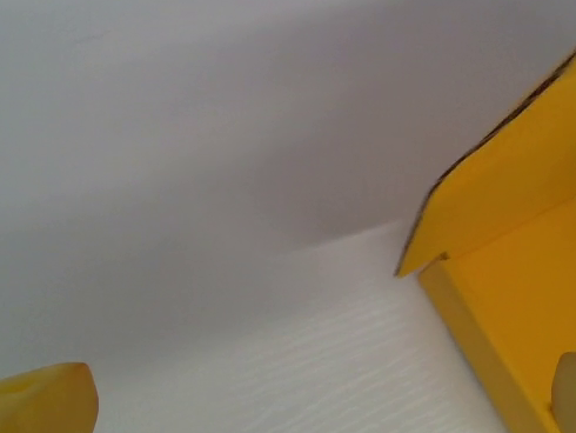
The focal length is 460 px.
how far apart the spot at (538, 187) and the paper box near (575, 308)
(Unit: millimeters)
About 94 mm apart.
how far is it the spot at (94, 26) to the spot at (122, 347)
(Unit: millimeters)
Best guess: 185 mm.
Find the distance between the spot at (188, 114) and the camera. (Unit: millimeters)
It's roughly 262 mm from the lens.
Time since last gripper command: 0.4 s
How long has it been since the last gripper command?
0.4 s
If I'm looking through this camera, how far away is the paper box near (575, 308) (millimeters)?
The camera is 247 mm from the paper box near (575, 308).
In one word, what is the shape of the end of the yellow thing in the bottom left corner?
Rounded
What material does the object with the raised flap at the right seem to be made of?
Cardboard
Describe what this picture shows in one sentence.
An open yellow-orange box with a raised flap sits at the right on a pale surface, with a rounded yellow tip in the bottom left corner and part of another rounded tip at the right edge.
